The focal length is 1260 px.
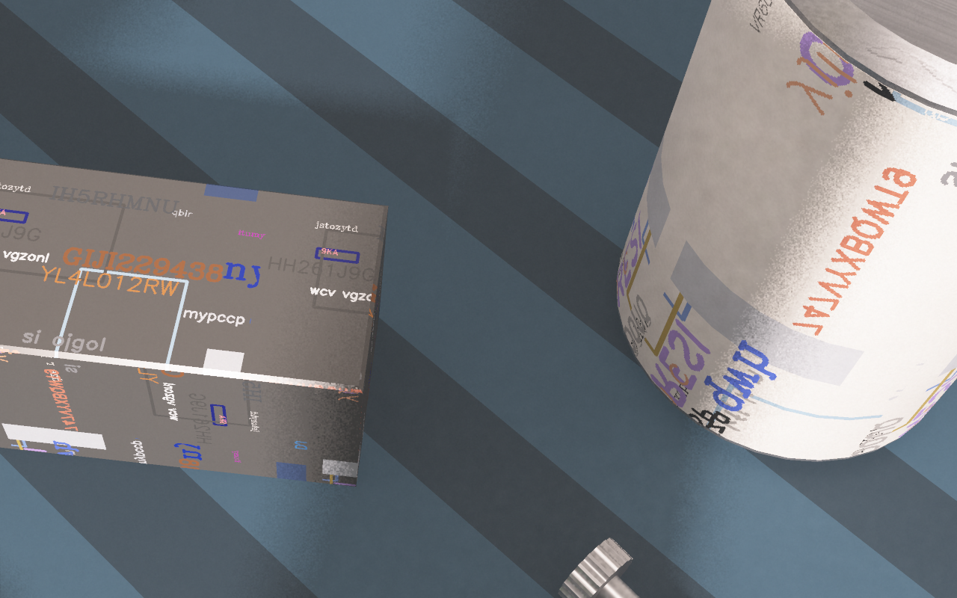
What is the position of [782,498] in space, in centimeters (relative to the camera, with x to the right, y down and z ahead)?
(6.2, 4.0, 25.5)

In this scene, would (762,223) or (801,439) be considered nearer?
(762,223)

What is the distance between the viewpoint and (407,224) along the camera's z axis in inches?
11.11

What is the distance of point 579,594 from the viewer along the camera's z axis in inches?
8.96

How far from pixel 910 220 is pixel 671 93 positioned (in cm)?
13.1

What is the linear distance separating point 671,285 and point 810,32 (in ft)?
0.234

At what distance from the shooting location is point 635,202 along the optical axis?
293mm

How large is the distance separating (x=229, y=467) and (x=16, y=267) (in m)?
0.055

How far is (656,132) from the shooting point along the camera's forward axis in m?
0.306

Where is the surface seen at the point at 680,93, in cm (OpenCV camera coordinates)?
(3.7, -3.8, 23.0)

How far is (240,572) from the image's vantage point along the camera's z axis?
0.767 feet

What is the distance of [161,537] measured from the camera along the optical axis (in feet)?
0.773

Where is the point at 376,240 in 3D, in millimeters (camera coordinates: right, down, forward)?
(-19, -11, 230)

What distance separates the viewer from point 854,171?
0.614ft

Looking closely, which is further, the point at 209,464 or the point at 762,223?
the point at 209,464

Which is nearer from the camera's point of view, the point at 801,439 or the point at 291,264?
the point at 291,264

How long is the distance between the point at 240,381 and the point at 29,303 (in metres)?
0.039

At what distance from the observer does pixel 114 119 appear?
0.949ft

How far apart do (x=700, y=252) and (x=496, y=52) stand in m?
0.110

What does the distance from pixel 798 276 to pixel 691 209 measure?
24mm

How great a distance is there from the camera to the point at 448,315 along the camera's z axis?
0.270 m
